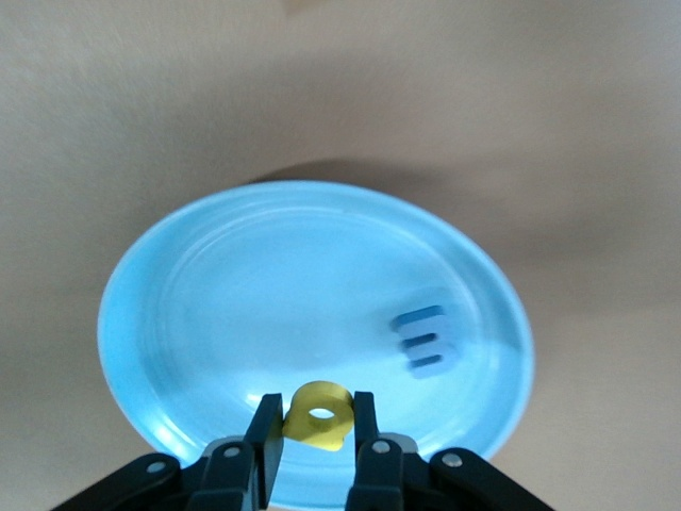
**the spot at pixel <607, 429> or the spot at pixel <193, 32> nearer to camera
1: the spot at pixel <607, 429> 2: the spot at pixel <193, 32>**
2

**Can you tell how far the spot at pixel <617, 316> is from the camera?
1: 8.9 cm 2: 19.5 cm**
2

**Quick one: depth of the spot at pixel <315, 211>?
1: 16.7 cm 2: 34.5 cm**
1

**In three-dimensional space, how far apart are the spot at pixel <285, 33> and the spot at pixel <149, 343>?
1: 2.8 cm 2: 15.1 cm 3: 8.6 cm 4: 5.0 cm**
2

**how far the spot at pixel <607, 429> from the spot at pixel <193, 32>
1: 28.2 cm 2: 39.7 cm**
1

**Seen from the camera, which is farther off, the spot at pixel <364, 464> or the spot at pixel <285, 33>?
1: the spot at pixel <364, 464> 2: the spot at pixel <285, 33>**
2

